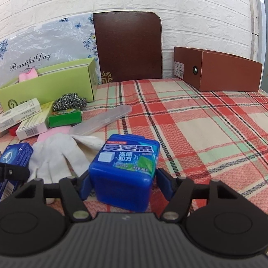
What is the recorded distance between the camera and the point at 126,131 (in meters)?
0.259

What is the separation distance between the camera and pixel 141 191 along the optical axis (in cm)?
10.5

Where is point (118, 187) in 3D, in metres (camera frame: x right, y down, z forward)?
(-0.011, 0.040, 0.110)

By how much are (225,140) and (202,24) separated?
484 mm

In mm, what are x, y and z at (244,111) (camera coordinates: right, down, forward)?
(280, -57, 309)

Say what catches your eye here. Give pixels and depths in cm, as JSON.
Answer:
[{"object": "blue square gum tub", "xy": [125, 169], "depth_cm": 10.8}, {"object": "tablet box", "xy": [14, 158], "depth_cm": 15.9}, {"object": "plaid cloth", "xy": [207, 128], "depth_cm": 25.8}, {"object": "brown box", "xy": [217, 69], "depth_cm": 34.8}]

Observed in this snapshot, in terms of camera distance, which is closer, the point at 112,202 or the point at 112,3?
the point at 112,202

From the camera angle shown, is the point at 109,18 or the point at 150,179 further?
the point at 109,18

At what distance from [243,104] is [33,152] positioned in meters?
0.486

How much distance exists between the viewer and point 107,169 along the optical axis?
4.25 inches

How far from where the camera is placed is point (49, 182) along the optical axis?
16.0cm

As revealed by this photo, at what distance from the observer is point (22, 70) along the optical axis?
40.0 centimetres

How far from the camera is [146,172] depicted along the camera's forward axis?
10.6 cm

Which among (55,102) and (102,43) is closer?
(55,102)

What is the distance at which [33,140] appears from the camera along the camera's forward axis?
0.793 feet

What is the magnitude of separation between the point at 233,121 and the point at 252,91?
0.911 ft

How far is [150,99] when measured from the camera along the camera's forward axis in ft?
1.158
